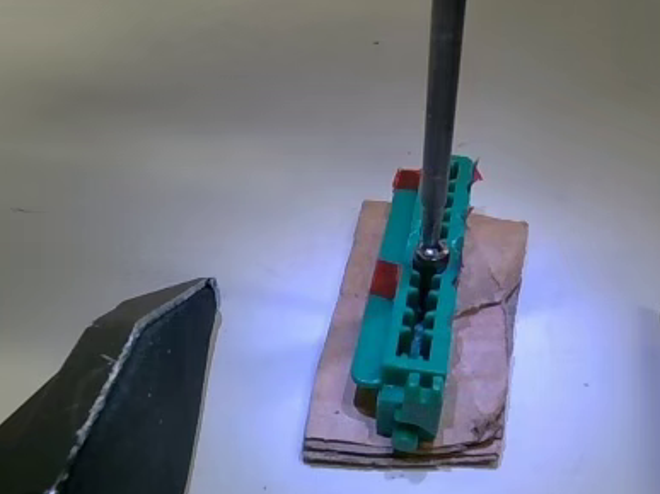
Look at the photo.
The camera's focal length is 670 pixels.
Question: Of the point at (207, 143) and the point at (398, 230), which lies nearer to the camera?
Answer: The point at (398, 230)

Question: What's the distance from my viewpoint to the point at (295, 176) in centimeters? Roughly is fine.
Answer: 13cm

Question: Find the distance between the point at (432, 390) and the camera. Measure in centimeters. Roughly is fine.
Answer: 8cm

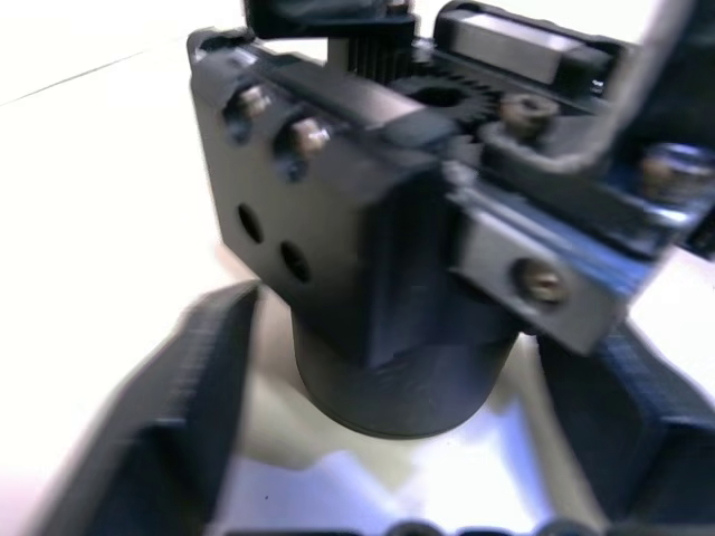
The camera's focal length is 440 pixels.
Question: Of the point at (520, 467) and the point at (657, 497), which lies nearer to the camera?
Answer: The point at (657, 497)

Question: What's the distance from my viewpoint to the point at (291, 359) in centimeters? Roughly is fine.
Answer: 10cm

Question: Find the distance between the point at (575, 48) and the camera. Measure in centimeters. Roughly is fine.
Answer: 6cm

